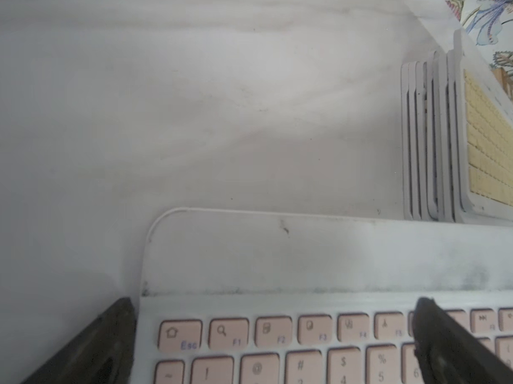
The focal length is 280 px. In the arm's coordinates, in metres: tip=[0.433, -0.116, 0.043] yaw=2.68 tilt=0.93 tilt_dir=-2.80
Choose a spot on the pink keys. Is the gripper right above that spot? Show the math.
Pink keys: pixel (306, 374)
Spot straight below the gripper: (244, 301)
Offset right in the picture ≈ 0.027 m
Offset up in the picture ≈ -0.031 m
Picture right, in the arm's axes = (cos(yaw), sin(yaw)) = (cos(2.68), sin(2.68)) = (-0.895, 0.445)
Picture up, in the arm's axes = (-sin(yaw), cos(yaw)) = (-0.445, -0.895)
Move = offset right * picture right + offset up * picture up = 0.027 * (-0.895, 0.445) + (-0.031) * (-0.445, -0.895) = (-0.010, 0.040) m
Target = tip + move = (0.433, -0.116) + (-0.010, 0.040) = (0.423, -0.076) m
Length of the move = sqrt((-0.010)^2 + 0.040^2) = 0.041 m
Lined up (within 0.02 m)? 0.041 >= 0.02, so no
